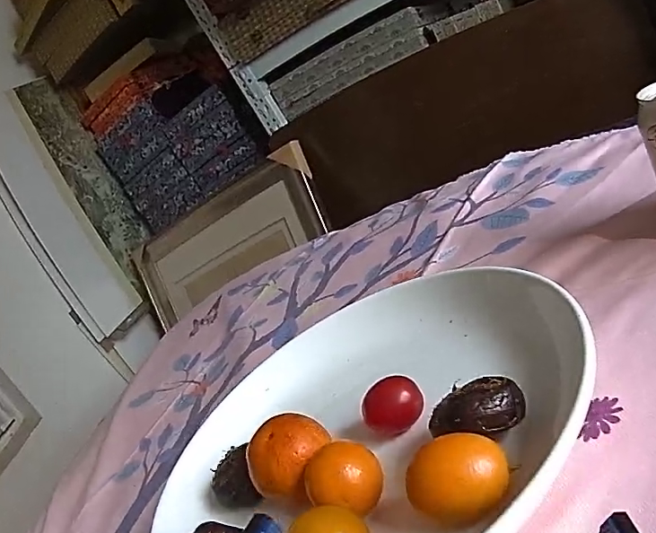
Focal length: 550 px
Input: Please give distance of the spot at (534, 157) from the spot at (538, 164). (Unit: centimetres)
Output: They're about 3.1 cm apart.
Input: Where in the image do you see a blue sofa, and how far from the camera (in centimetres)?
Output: I can't spot any blue sofa.
Input: How much distance lies between the spot at (100, 321) and the plate at (529, 326), point to point? (Unit: centimetres)
Output: That's roughly 148.9 cm.
